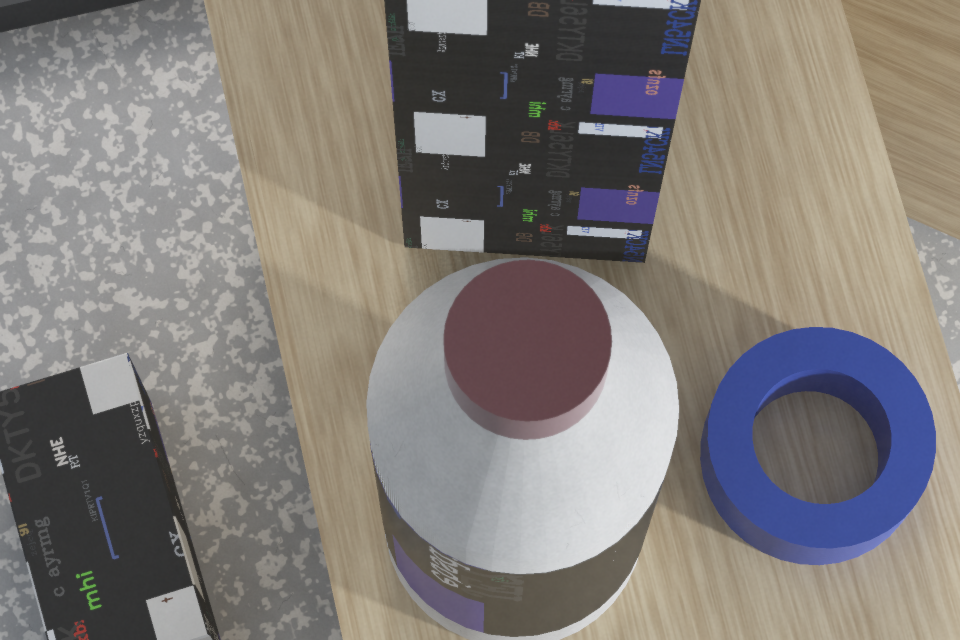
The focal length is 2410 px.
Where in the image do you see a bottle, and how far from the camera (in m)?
(519, 446), 0.441 m

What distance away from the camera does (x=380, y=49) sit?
1.974ft

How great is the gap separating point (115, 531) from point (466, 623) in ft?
1.362

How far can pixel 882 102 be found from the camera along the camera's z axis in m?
0.954

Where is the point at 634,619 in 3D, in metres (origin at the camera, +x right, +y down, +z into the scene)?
(0.036, 0.070, 0.559)

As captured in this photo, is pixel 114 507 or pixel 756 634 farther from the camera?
pixel 114 507

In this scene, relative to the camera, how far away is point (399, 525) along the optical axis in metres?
0.490

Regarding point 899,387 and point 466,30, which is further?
point 899,387

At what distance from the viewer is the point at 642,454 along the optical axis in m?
0.458

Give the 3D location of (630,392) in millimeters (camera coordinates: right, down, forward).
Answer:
(28, 14, 453)

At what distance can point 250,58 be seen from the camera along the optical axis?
1.971 ft

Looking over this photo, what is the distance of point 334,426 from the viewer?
57.3cm

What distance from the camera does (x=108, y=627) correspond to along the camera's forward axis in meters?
0.918

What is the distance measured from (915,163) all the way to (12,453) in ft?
1.259

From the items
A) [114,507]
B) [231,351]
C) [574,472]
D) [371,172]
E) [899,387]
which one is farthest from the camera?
[231,351]

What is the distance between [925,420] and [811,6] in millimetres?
116

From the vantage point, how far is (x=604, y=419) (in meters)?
0.446
